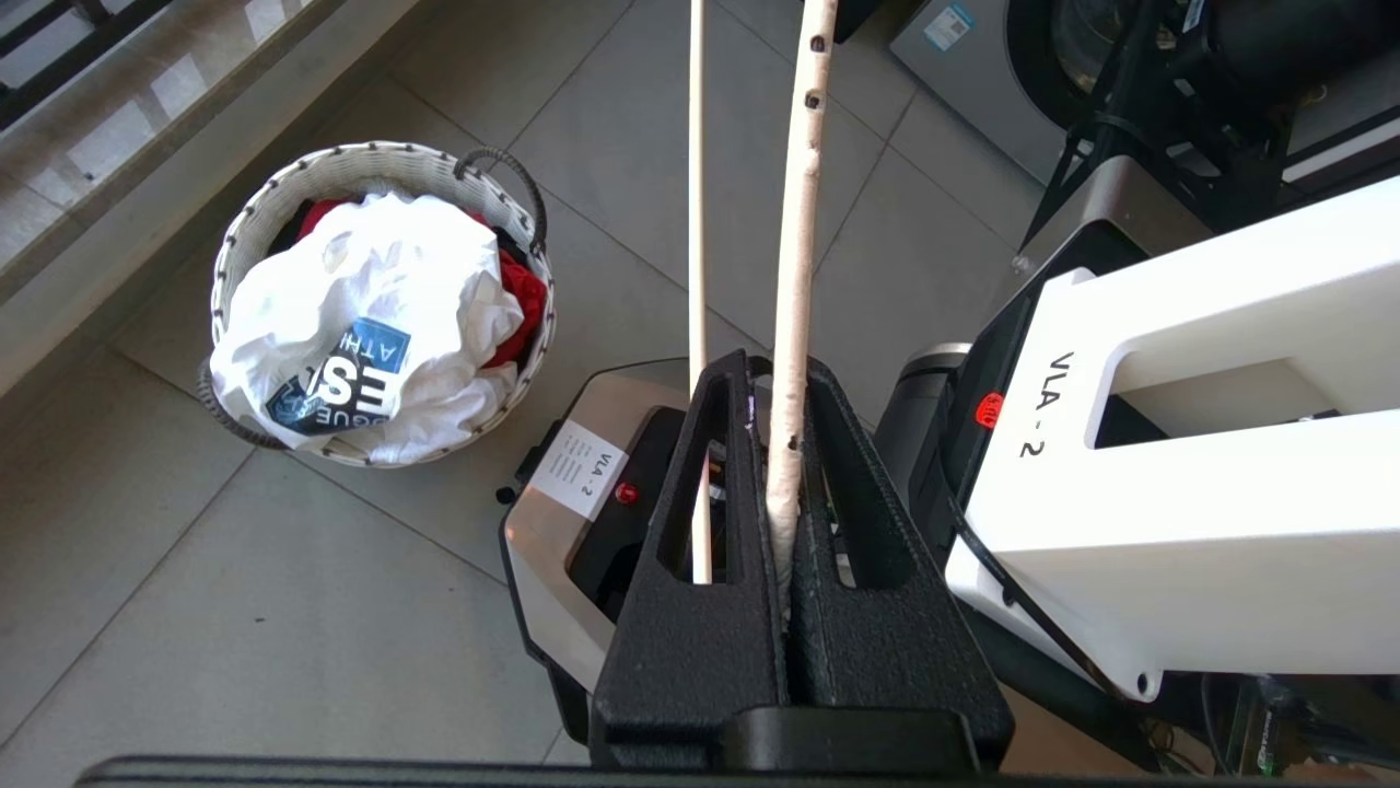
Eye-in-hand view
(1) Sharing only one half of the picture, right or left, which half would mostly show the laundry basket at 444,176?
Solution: Left.
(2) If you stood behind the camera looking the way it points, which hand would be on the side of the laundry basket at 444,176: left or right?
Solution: Left.
